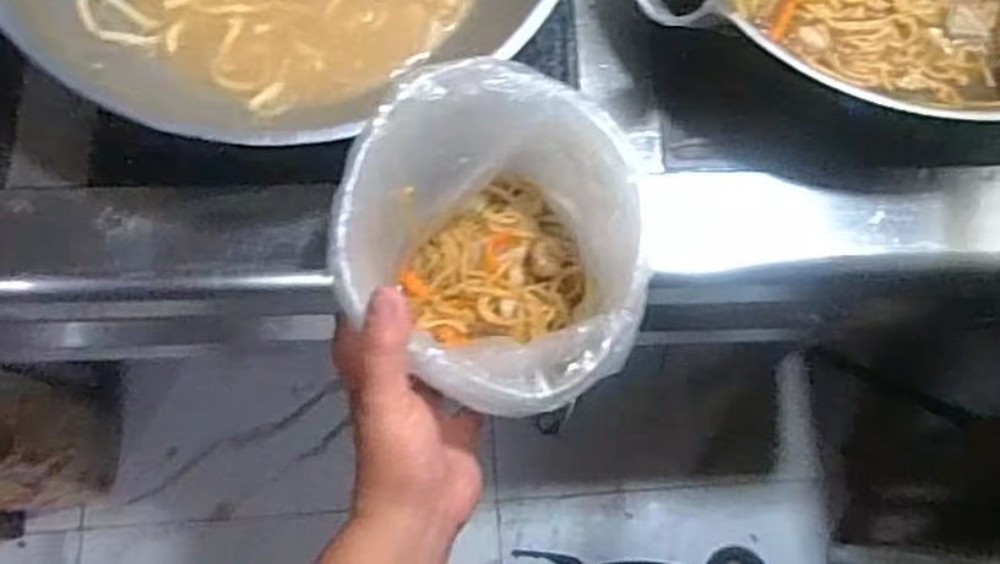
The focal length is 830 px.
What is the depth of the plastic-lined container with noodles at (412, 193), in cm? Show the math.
Opposite edges: (493, 57), (493, 416)
Actual size ≈ 18.1 cm
Size in pixels = 416 − 57 = 359 px
Distance from the camera = focal length × actual size ÷ size in pixels = 830 × 18.1 ÷ 359 = 41.8 cm
